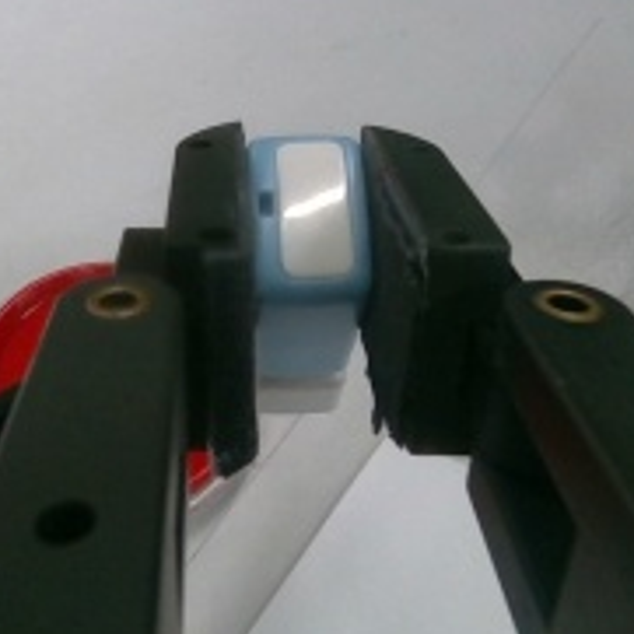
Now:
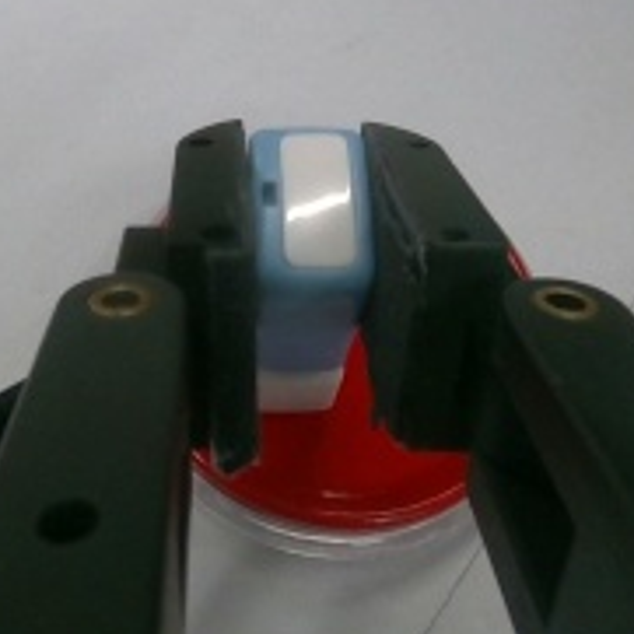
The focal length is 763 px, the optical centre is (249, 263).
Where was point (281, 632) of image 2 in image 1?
hidden
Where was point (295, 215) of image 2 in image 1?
moved
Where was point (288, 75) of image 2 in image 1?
[103, 216]
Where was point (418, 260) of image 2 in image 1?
on the gripper
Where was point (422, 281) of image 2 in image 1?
on the gripper
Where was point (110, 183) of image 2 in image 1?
out of view
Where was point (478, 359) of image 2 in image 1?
on the gripper
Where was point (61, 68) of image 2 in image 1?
out of view
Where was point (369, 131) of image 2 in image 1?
on the gripper
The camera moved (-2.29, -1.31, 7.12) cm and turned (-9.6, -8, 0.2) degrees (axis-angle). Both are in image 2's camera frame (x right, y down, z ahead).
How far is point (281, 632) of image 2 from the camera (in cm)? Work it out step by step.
In image 1: hidden, so can't triangulate
Estimated depth ≈ 12.6 cm
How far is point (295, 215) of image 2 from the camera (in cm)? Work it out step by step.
In image 1: it moved, so can't triangulate
Estimated depth ≈ 10.0 cm
